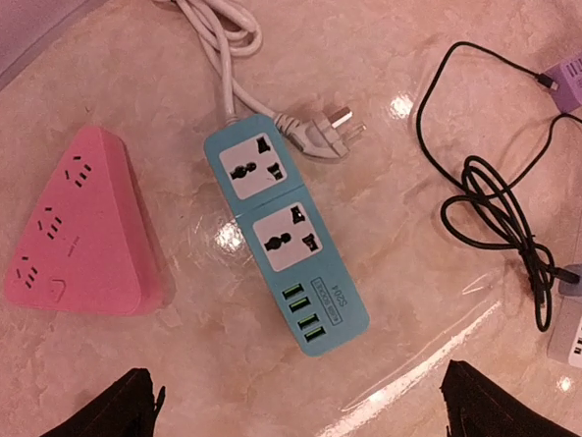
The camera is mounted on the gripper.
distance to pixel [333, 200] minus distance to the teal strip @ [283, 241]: 3.5 cm
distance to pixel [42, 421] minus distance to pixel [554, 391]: -3.3 cm
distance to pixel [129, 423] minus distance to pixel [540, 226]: -18.3 cm
